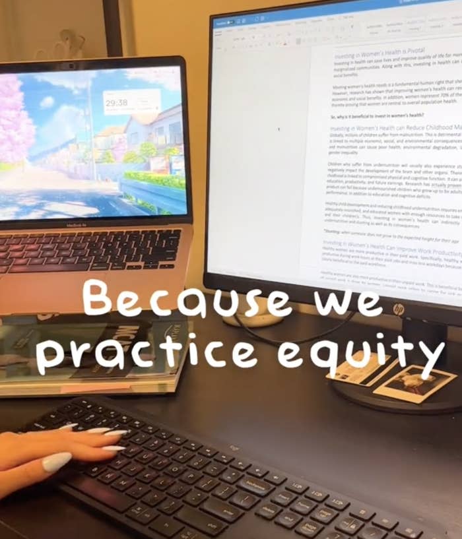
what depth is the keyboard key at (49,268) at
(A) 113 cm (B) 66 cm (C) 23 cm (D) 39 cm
A
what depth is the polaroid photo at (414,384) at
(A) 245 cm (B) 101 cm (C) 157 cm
B
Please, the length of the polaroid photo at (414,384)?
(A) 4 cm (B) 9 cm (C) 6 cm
B
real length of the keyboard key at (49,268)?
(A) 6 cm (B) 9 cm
B
